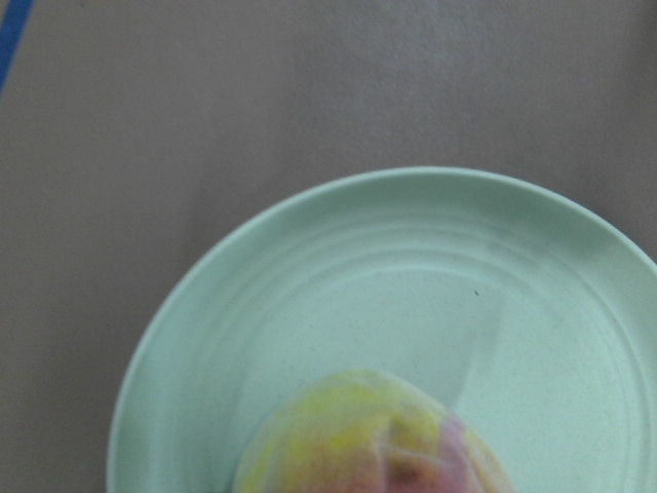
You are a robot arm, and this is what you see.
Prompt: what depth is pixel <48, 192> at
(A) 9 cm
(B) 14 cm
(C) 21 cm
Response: (C) 21 cm

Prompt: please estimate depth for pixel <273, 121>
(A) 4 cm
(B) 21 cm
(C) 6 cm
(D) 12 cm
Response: (B) 21 cm

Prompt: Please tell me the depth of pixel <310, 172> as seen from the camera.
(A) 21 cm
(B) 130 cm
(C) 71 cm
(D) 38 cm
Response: (A) 21 cm

